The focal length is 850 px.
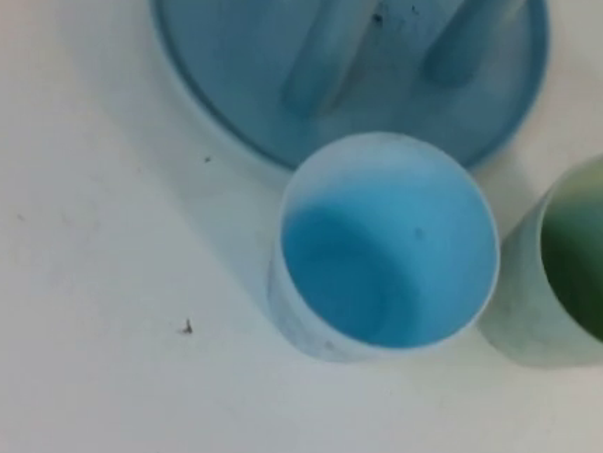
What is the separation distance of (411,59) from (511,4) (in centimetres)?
6.9

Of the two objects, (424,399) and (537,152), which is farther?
(537,152)

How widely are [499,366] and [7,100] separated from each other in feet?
0.783

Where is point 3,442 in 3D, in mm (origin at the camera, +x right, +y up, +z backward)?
(-111, -81, -321)

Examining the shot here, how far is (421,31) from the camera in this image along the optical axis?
1.368 ft

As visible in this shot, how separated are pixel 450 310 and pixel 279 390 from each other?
0.087m

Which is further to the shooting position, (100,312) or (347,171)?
(100,312)

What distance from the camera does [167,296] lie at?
35.2cm

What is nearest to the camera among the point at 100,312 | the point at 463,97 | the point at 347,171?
the point at 347,171

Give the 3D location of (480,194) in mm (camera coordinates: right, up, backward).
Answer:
(63, 11, -298)

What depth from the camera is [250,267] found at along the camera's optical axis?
36.4 cm

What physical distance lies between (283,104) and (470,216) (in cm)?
12.0

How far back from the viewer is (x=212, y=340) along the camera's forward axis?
0.350m

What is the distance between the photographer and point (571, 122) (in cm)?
42.5

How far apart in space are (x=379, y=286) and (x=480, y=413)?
0.070 meters

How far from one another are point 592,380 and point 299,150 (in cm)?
16.9

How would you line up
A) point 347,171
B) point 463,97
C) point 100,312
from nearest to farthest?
point 347,171, point 100,312, point 463,97

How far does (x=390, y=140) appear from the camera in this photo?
0.299m

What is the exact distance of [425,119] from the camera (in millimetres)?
402

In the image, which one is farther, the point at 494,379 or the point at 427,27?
the point at 427,27

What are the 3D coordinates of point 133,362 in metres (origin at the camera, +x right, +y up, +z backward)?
(-0.067, -0.054, -0.341)

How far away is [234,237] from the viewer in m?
0.366

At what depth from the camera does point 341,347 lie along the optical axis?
28.8 centimetres
